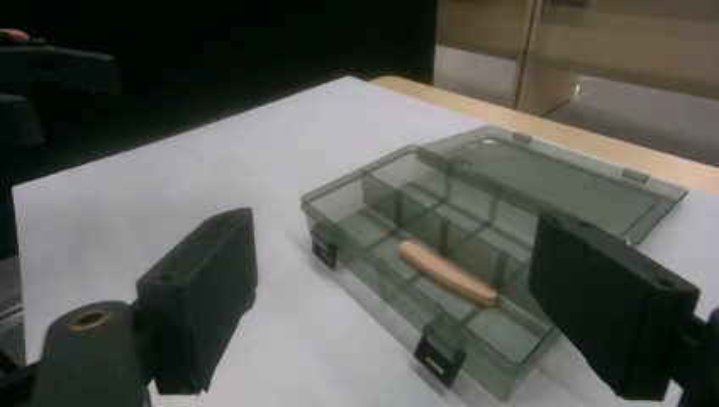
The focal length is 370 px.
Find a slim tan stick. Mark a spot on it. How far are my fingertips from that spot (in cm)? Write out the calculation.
Where the fingertips would meet: pixel (387, 231), depth ~ 11.2 cm
Slim tan stick: pixel (446, 272), depth ~ 26.0 cm
Ahead = object depth - fingertip depth = 26.0 - 11.2 = 14.8 cm
Right of the fingertips ~ 5.4 cm
Down from the fingertips ~ 3.9 cm
Total distance = sqrt(ahead**2 + right**2 + down**2) = sqrt(14.8**2 + 5.4**2 + 3.9**2) = 16.2 cm
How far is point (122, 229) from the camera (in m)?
0.35
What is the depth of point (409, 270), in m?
0.28
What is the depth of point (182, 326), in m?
0.06
